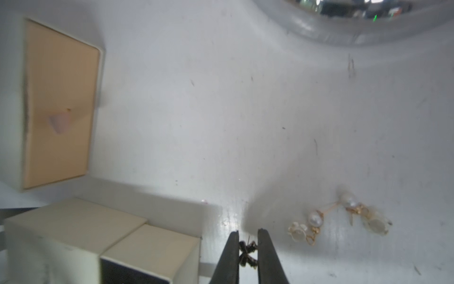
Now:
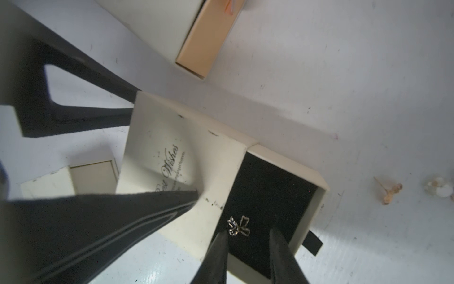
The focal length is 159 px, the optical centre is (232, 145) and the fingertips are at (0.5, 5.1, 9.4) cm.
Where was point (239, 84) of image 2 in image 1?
[116, 171]
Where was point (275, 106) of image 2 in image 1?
[150, 184]
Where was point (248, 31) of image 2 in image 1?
[109, 124]
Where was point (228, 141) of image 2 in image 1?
[82, 253]
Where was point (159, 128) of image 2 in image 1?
[30, 249]
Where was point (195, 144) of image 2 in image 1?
[58, 260]
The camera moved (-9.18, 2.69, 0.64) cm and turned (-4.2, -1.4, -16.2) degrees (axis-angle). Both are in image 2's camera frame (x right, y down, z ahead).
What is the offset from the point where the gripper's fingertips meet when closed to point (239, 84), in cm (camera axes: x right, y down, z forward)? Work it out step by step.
In image 1: (116, 171)
Lens distortion: small
Corrected for the turn = (116, 171) rotated by (4.2, 1.4, 16.2) degrees = (121, 127)
Disparity in x = 121 - 239 = -118 px
Pixels from centre = 121 - 232 = -111 px
Depth = (focal length × move right - pixels from centre × move ahead) / disparity = (159 × (-9.18) - (-111) × 0.64) / (-118) = (-1459.62 - (-71.04)) / (-118) = -1388.58 / (-118) = 11.8 cm
Right of the camera ≈ 0.5 cm
Down from the camera ≈ -4.3 cm
From the fingertips = (right, down, depth) - fingertips = (0.5, -4.3, 11.8) - (0.5, 5.1, 9.4) = (0.0, -9.4, 2.4) cm
Between the fingers? no
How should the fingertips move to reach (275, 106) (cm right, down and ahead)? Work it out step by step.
In image 1: (150, 184)
Lens distortion: small
Corrected for the turn = (150, 184) rotated by (4.2, 1.4, 16.2) degrees = (150, 148)
Disparity in x = 150 - 275 = -125 px
Pixels from centre = 150 - 232 = -82 px
Depth = (focal length × move right - pixels from centre × move ahead) / disparity = (159 × (-9.18) - (-82) × 0.64) / (-125) = (-1459.62 - (-52.48)) / (-125) = -1407.14 / (-125) = 11.3 cm
Right of the camera ≈ 3.1 cm
Down from the camera ≈ -2.6 cm
From the fingertips = (right, down, depth) - fingertips = (3.1, -2.6, 11.3) - (0.5, 5.1, 9.4) = (2.6, -7.7, 1.9) cm
Between the fingers? no
